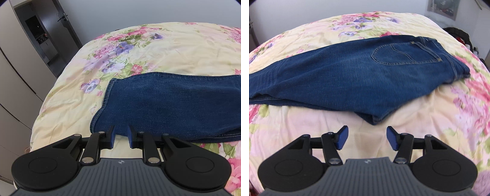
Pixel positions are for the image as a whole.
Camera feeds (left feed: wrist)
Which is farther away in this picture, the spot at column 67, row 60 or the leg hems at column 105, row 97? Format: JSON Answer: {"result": "spot at column 67, row 60"}
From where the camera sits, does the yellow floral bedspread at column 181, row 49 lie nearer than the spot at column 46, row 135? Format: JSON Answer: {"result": false}
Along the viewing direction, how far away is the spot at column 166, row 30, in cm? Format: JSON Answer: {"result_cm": 50.3}
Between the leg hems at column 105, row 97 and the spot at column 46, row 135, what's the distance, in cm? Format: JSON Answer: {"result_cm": 20.2}
